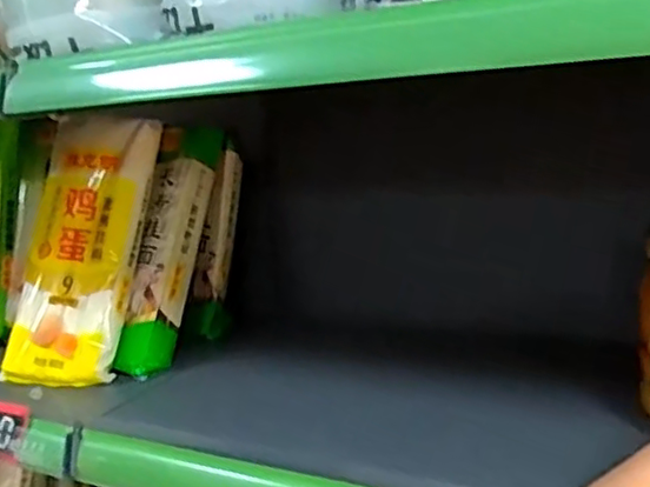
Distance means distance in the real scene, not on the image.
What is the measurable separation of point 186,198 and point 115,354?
15.8 centimetres

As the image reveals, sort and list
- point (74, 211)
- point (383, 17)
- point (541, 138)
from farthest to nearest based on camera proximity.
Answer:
point (541, 138) > point (74, 211) > point (383, 17)

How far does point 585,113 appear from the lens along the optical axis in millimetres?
878

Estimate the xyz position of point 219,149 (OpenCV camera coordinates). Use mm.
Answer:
(-105, -93, 745)

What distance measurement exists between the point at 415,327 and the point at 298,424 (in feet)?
0.596

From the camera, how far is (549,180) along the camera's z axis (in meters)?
0.891

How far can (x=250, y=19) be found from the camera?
0.432 metres

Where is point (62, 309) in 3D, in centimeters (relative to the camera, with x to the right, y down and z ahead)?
(-24.2, 6.2, 69.7)

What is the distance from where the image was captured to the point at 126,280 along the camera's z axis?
695 millimetres

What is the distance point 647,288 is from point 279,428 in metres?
0.451

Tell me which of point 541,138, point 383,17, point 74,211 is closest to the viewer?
point 383,17

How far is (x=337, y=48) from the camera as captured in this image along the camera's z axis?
0.409 meters

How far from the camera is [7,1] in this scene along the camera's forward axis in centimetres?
53.7

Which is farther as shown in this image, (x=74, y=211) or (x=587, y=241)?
(x=587, y=241)

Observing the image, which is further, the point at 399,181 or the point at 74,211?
the point at 399,181

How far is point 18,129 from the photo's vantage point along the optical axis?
2.616 ft

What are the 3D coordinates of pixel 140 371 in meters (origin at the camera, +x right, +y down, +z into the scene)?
(-0.167, 0.116, 0.679)

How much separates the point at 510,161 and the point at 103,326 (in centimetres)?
50.2

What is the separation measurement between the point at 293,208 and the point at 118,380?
25.6cm

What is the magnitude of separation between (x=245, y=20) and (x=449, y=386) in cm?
59.8

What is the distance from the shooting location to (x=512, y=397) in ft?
3.000

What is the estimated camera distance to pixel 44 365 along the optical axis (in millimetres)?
699

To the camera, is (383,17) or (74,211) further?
(74,211)
